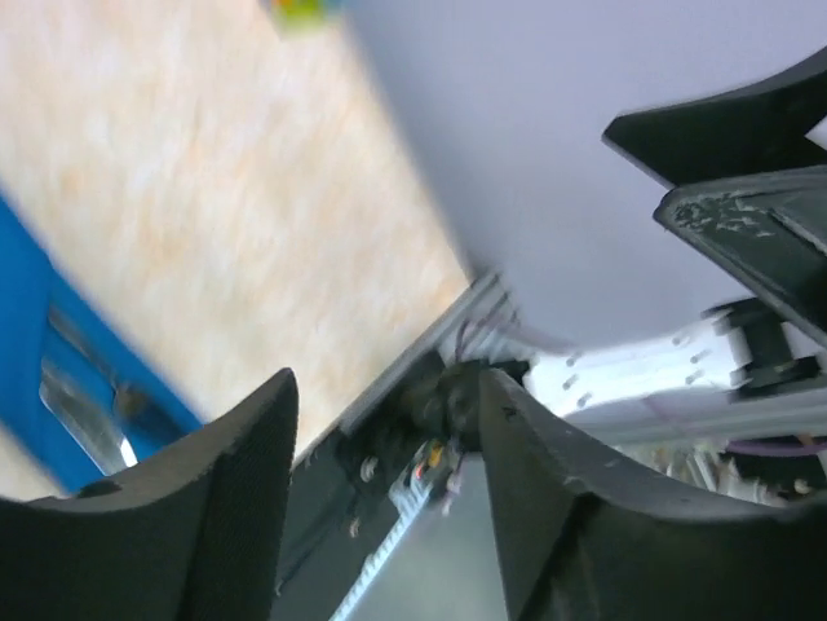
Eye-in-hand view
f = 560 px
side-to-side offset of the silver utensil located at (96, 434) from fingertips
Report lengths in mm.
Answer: 190 millimeters left
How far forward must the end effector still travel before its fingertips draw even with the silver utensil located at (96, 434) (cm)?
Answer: 8.9 centimeters
